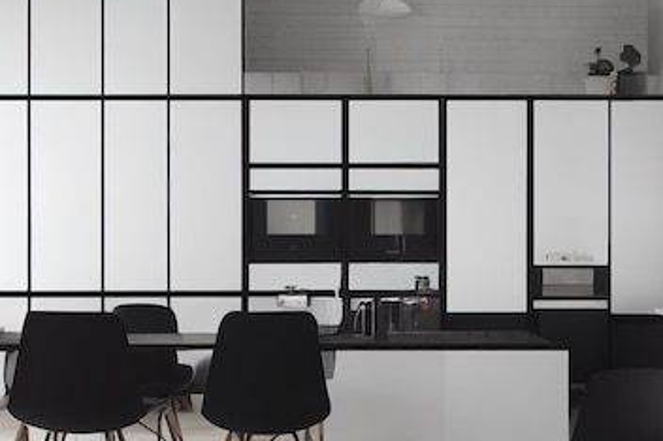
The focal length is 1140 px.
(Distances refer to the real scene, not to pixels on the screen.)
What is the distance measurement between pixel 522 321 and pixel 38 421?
4007mm

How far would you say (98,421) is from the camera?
454cm

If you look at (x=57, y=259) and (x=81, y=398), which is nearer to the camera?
(x=81, y=398)

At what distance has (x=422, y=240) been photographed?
25.6 feet

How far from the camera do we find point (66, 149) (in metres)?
7.76

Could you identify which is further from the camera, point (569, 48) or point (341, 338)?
point (569, 48)

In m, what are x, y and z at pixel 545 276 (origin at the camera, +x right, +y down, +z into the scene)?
(1.46, 0.38, 7.73)

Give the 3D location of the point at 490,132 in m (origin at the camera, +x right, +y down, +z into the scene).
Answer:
(1.08, -0.60, 7.73)

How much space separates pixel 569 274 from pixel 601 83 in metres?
1.35

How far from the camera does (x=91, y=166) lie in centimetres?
776

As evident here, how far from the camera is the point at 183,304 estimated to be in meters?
7.74

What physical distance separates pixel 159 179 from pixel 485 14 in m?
2.77

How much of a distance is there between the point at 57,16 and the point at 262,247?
2084 mm

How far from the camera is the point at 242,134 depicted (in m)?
7.74

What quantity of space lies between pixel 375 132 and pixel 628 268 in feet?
6.40

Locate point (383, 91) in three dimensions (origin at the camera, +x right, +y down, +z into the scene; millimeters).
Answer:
(368, -915, 8099)

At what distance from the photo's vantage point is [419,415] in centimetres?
509

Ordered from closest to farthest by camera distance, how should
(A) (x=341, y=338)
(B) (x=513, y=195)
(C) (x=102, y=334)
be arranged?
(C) (x=102, y=334) → (A) (x=341, y=338) → (B) (x=513, y=195)

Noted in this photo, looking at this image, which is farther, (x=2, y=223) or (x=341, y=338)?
(x=2, y=223)

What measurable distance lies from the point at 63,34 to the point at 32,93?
1.45 ft

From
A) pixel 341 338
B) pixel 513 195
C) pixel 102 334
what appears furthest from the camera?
pixel 513 195

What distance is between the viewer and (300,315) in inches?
178

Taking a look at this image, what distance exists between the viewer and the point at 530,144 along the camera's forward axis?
7731 mm
